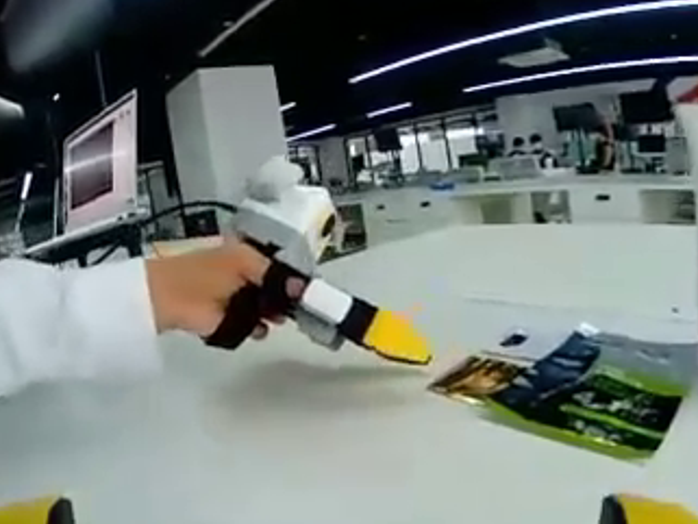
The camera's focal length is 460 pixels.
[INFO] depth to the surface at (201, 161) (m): 4.54
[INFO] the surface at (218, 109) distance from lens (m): 4.48
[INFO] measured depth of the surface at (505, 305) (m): 0.48
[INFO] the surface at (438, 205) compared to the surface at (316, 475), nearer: surface at (316, 475)
